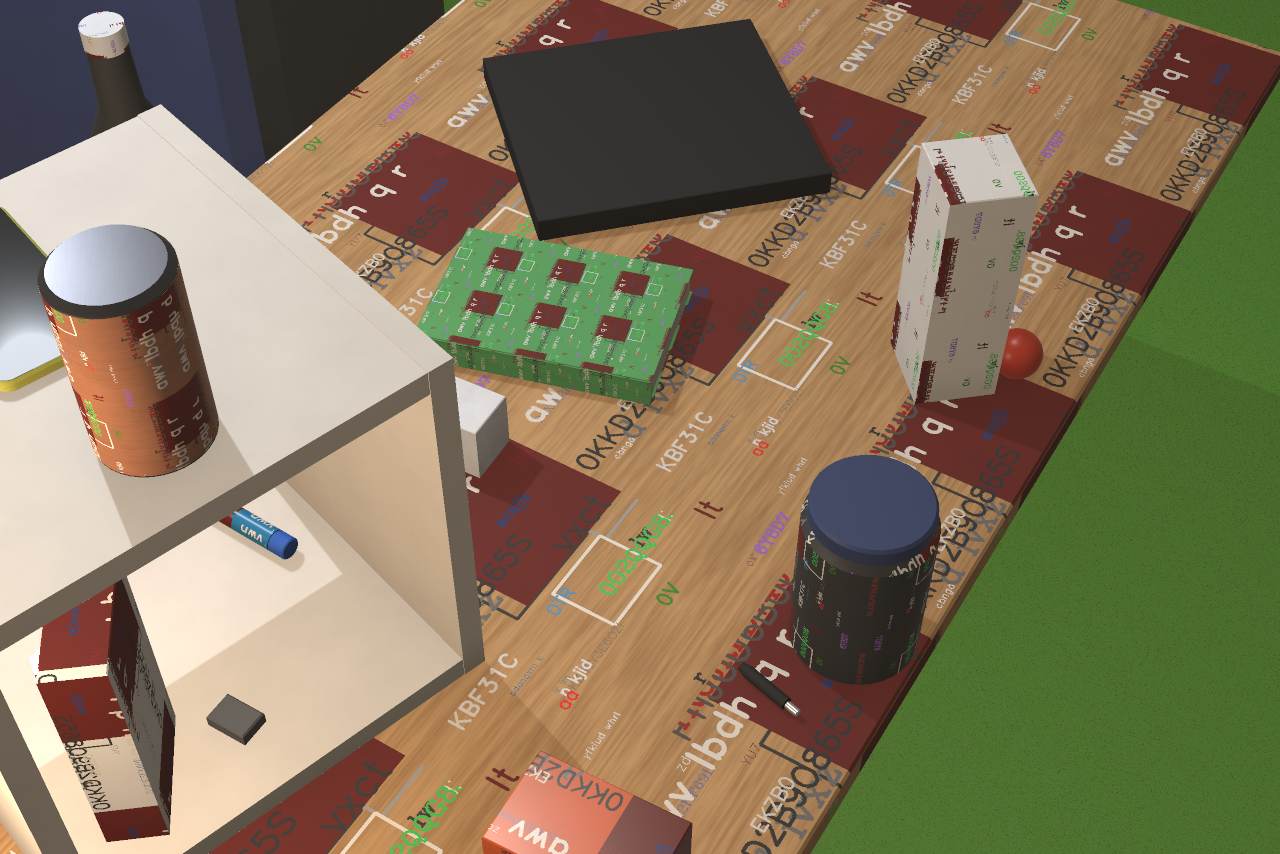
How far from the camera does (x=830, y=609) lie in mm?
1102

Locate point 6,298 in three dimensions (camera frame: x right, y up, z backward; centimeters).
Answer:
(-35.8, 7.3, -97.5)

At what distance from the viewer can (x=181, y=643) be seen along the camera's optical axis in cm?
115.7

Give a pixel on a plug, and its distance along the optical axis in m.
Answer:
(768, 688), 1.145 m

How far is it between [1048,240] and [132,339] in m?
0.879

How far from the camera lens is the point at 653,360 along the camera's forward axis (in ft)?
4.358

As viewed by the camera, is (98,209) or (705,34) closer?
(98,209)

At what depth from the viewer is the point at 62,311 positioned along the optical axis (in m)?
0.809

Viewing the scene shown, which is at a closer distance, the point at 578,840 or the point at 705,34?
the point at 578,840

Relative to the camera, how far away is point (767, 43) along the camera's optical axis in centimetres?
165.5

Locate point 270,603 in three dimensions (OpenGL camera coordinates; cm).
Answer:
(-25.3, -12.1, -118.0)

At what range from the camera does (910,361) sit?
4.362ft

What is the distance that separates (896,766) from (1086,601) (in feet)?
1.259

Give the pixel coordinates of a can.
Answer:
[130,348]

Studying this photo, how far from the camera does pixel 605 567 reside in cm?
122.4

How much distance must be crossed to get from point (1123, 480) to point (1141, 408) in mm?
153

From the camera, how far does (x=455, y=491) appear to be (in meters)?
1.031

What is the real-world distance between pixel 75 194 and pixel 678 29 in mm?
733

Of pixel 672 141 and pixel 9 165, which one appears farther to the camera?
pixel 9 165
